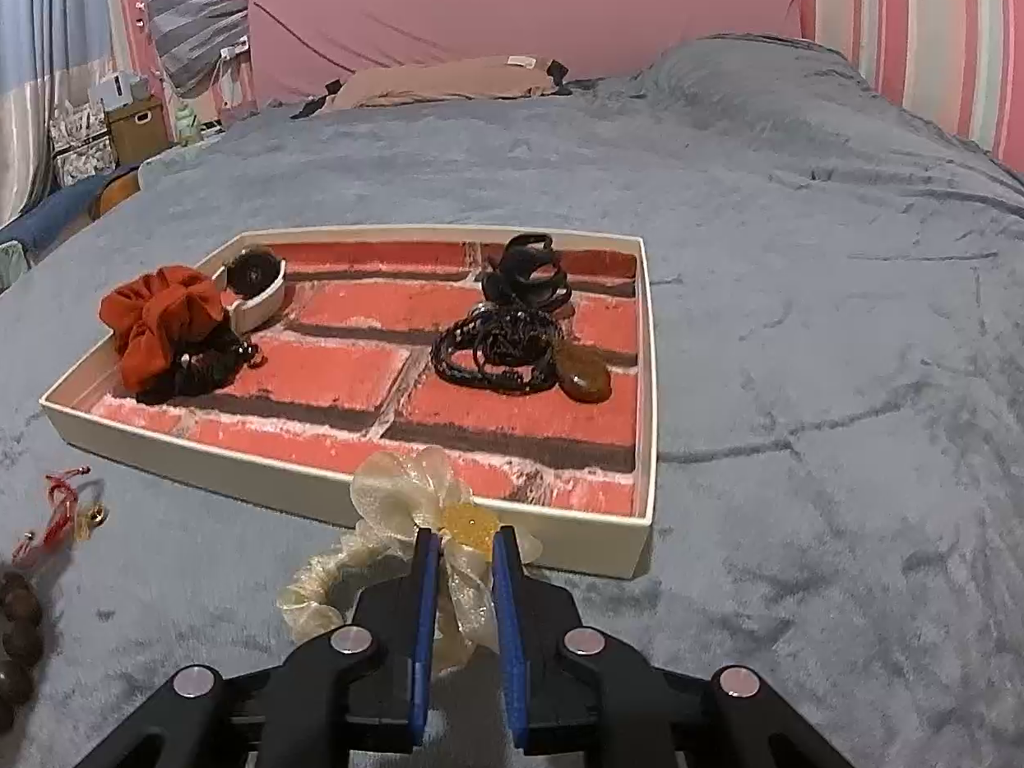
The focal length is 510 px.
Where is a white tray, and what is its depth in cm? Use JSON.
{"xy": [590, 544], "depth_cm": 16.0}
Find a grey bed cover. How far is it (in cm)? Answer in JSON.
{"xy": [830, 307], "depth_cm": 29.8}
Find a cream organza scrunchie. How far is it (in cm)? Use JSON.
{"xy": [410, 509], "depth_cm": 12.4}
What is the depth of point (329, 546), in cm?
19.0
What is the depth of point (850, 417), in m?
0.217
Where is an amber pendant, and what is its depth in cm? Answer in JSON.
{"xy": [585, 377], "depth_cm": 24.1}
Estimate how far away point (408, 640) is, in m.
0.076
